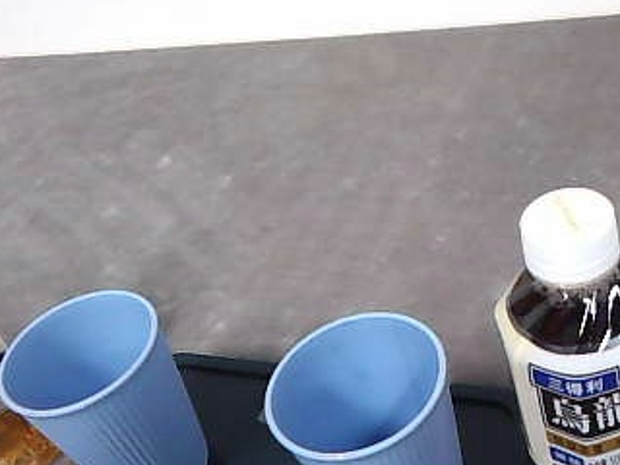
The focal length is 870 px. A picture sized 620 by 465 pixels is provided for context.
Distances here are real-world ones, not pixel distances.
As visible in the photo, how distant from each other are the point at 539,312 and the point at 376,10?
59.8cm

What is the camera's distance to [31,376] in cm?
46.8

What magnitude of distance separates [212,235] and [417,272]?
177 mm

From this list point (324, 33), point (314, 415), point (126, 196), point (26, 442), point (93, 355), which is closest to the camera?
point (314, 415)

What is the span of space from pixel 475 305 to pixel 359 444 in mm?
143

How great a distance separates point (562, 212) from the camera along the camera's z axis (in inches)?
10.81

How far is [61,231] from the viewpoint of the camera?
0.74 m

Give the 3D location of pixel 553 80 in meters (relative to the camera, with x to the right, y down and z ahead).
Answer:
(0.196, -0.123, 0.699)

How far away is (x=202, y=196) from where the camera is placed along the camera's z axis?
0.72 meters

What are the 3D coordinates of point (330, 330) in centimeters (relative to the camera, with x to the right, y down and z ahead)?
(0.9, 4.6, 41.1)

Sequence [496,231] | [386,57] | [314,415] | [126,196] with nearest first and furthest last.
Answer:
[314,415], [496,231], [126,196], [386,57]

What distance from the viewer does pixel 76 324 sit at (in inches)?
19.10

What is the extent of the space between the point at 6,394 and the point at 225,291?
0.676 feet

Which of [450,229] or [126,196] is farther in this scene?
[126,196]

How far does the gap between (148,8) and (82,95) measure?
0.361 feet

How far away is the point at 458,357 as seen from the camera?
20.20 inches

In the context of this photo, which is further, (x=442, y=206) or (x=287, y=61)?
(x=287, y=61)

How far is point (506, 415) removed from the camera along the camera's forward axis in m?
0.47

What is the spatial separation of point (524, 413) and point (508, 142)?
37.7 centimetres

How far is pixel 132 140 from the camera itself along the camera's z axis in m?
0.82

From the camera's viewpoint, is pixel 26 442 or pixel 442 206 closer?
pixel 26 442

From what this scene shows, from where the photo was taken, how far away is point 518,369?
29.1 cm

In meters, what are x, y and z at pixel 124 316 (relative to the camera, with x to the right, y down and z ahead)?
(-0.098, 0.046, 0.480)
